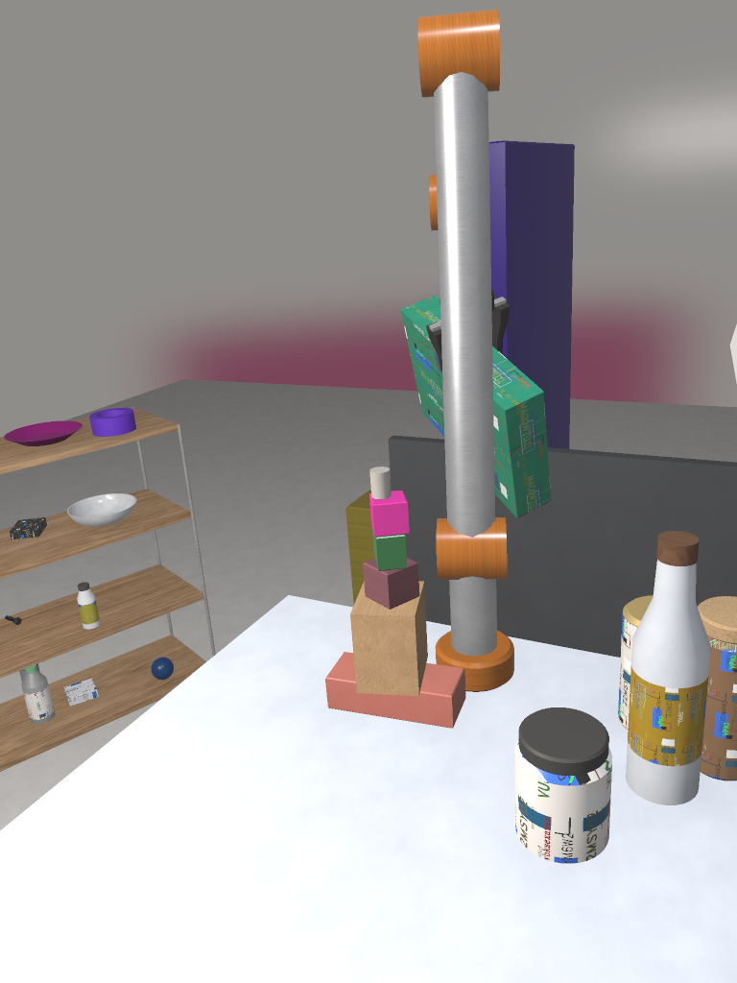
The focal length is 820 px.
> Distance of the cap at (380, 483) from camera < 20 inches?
no
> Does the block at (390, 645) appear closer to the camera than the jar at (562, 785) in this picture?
no
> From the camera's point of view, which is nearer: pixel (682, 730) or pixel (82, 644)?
pixel (682, 730)
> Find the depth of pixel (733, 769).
approx. 27.4 inches
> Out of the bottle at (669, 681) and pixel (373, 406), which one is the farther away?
pixel (373, 406)
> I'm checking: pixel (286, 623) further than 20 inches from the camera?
yes
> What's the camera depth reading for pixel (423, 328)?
approx. 46.1 inches
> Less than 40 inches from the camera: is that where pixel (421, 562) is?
no
